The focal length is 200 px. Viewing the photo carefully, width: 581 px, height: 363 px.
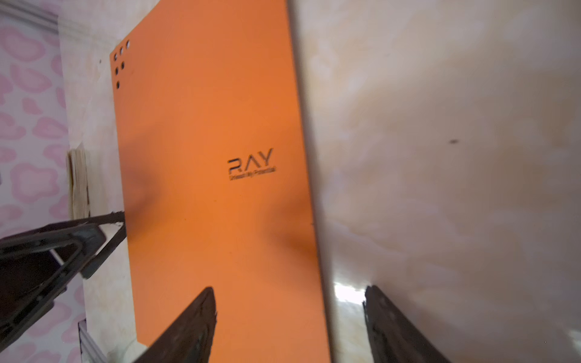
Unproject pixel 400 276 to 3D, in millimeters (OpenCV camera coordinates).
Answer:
(49, 38, 89)

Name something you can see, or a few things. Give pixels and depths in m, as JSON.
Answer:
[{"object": "cover", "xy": [204, 125], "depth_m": 0.149}]

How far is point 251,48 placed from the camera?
0.121 meters

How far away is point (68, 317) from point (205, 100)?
736 millimetres

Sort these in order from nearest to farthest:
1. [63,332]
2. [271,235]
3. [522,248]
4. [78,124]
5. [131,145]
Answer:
[522,248], [271,235], [131,145], [78,124], [63,332]

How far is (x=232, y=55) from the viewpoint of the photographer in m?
0.130

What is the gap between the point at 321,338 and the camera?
10.7 cm

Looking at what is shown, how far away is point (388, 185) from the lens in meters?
0.090

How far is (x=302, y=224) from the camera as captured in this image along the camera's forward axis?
0.108 metres

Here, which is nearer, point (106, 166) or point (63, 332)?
point (106, 166)

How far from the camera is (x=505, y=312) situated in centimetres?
7.1

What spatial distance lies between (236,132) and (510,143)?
0.126 metres

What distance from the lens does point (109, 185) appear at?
0.320 metres

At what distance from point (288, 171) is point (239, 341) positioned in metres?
0.120

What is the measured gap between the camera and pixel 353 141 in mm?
98

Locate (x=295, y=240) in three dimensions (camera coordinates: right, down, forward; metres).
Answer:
(0.004, 0.030, 0.111)

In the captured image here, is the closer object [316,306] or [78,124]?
[316,306]

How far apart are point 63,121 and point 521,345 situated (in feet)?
2.782
